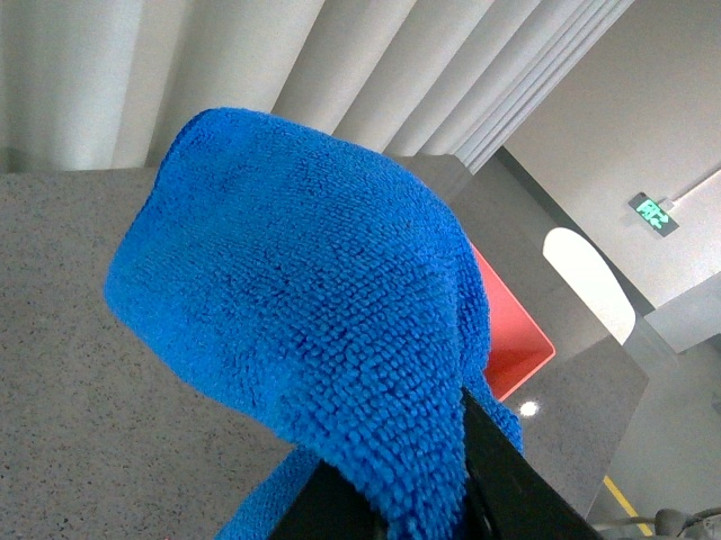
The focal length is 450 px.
Point (425,190) is at a depth of 12.4 cm.
Measured from the camera, the closer of point (130,125) and point (382,312) is point (382,312).
The camera is separated from point (109,366) by 39.2 cm.
The distance from the camera to point (207,350) comes out to 8.8 cm.
Measured in 3D, the distance from point (418,371) to point (241,345) is 3.3 cm.
Point (241,345) is at a depth of 8.3 cm.
The depth of point (418,371) is 7.1 cm.
The vector from point (130,125) to point (109,366) has a length of 26.8 cm.
